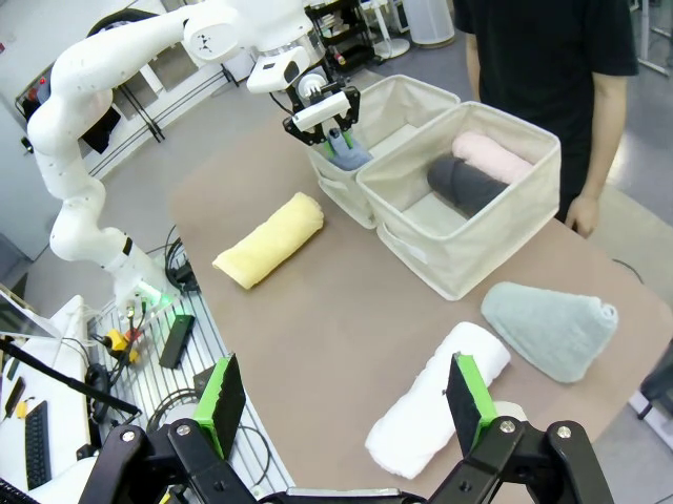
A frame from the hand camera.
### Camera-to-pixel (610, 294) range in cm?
47.5cm.

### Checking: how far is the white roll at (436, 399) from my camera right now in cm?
42.7cm.

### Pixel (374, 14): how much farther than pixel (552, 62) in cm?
225.4cm.

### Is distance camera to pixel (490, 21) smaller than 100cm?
Yes.

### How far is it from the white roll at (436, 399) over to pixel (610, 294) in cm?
32.3cm.

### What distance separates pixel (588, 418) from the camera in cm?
39.5cm.

